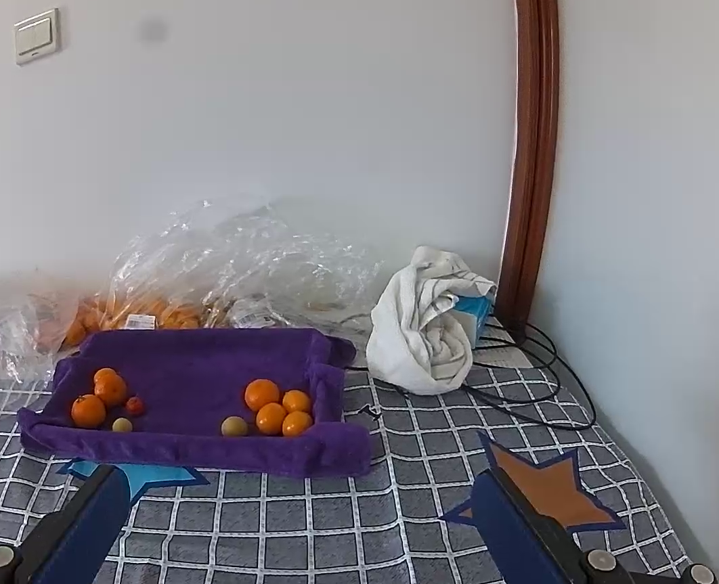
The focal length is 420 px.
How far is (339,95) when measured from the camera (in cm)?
59.4

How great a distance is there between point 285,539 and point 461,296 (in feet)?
1.37

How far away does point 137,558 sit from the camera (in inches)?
10.49

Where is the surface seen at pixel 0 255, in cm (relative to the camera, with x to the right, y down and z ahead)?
(-65.7, -9.8, 56.5)

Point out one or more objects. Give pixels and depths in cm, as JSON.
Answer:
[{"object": "small yellow-green fruit", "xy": [122, 424], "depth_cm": 38.7}, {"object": "purple cloth-lined tray", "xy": [198, 453], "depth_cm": 37.0}, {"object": "white bundled cloth", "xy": [428, 325], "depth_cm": 53.3}]

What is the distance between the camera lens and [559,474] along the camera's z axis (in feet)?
1.27

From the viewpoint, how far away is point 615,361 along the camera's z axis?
0.51 m

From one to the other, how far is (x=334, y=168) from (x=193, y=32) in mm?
313

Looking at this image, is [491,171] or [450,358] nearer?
[450,358]

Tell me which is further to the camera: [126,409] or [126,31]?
[126,31]

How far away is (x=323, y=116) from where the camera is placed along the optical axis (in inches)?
23.80

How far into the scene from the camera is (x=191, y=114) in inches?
22.09

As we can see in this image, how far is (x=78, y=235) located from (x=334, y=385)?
0.51 meters

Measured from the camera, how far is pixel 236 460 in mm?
374

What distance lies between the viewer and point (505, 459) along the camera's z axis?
402 millimetres

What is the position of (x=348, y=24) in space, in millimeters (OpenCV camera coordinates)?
(-1, -415, 547)

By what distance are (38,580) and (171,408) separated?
438 mm

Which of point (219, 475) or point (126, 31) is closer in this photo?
point (219, 475)
